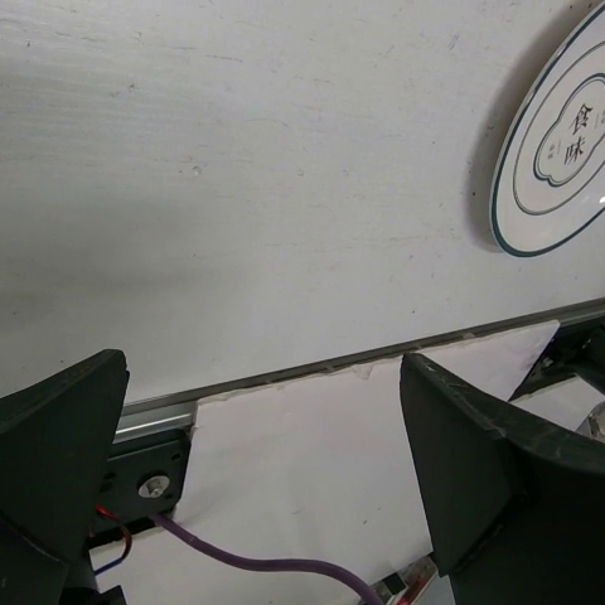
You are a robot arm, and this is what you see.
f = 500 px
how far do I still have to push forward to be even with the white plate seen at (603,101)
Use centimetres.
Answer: Roughly 23.0 centimetres.
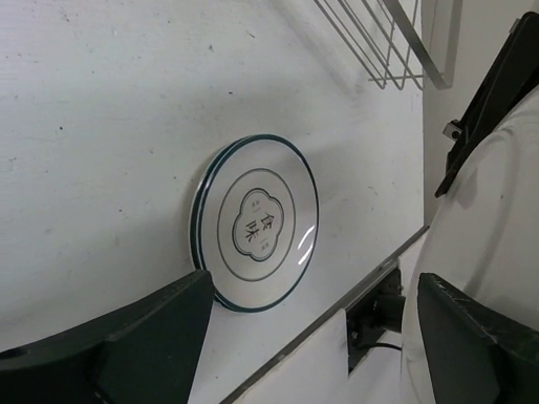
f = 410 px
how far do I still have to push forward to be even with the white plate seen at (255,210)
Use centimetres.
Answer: Roughly 21.1 centimetres.
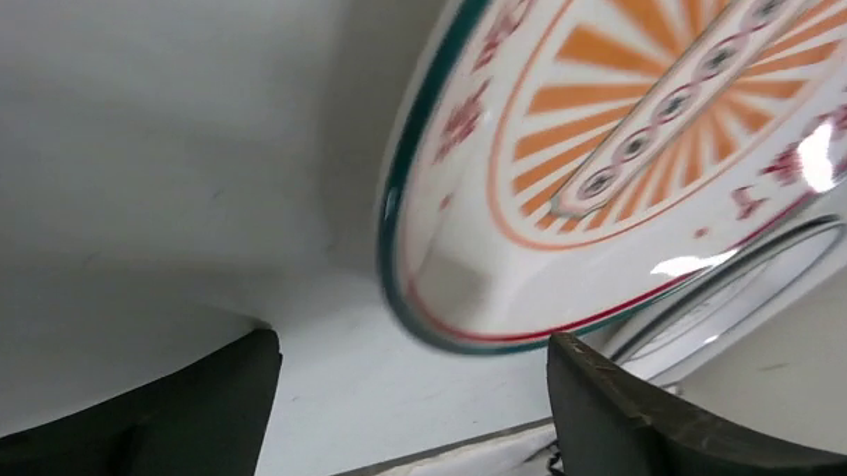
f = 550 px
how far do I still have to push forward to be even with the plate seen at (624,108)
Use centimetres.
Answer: Roughly 4.1 centimetres.
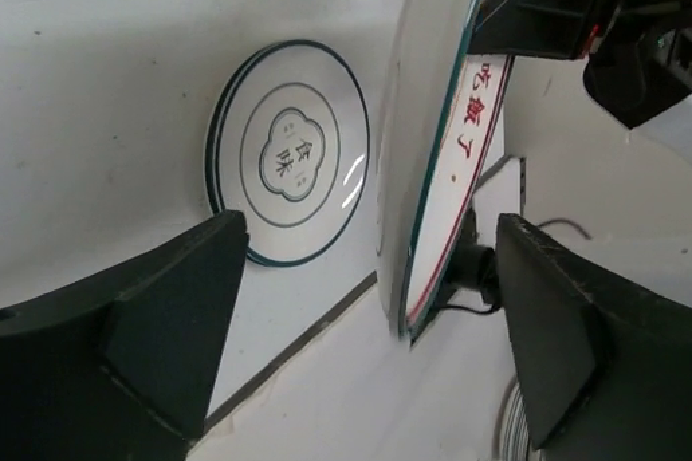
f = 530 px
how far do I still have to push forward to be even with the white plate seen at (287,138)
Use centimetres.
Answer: Roughly 20.7 centimetres.
